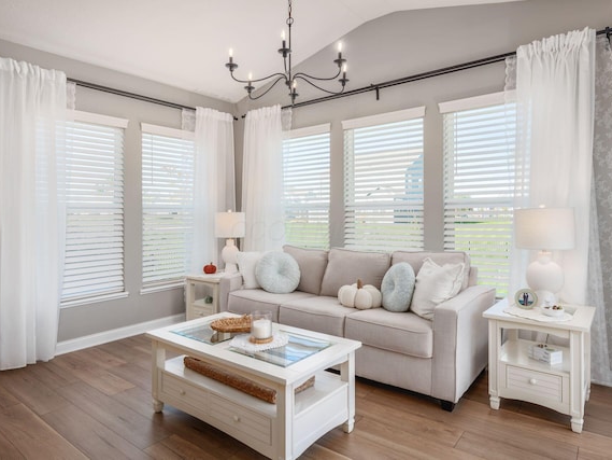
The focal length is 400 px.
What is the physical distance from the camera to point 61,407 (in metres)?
2.56

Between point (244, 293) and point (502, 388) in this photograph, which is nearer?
point (502, 388)

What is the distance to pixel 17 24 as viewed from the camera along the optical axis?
121 inches

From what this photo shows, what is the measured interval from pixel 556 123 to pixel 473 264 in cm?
123

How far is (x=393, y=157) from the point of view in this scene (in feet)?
12.7

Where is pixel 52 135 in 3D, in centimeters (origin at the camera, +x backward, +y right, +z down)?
(-334, -212, -79)

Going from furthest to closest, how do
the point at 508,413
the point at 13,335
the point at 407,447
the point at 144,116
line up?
the point at 144,116 > the point at 13,335 > the point at 508,413 > the point at 407,447

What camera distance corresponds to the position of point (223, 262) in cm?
481

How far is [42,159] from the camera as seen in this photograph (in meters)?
3.29

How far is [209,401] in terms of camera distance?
2.21m

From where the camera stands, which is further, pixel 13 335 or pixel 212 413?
pixel 13 335

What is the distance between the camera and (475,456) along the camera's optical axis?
206cm

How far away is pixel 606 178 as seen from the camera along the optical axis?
9.41ft

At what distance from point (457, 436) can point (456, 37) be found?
309 centimetres

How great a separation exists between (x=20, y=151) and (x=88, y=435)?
225 centimetres

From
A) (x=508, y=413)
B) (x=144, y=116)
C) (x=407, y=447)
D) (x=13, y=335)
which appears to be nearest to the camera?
(x=407, y=447)

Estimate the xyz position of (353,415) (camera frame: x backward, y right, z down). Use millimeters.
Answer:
(-2316, 269, 1056)

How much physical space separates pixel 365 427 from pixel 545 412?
1163 millimetres

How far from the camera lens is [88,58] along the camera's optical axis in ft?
12.0

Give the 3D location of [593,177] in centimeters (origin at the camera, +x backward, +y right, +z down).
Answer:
(-290, 203, -37)

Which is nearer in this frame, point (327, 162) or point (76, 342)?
point (76, 342)

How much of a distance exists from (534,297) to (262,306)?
201 centimetres

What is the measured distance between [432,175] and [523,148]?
0.75 meters
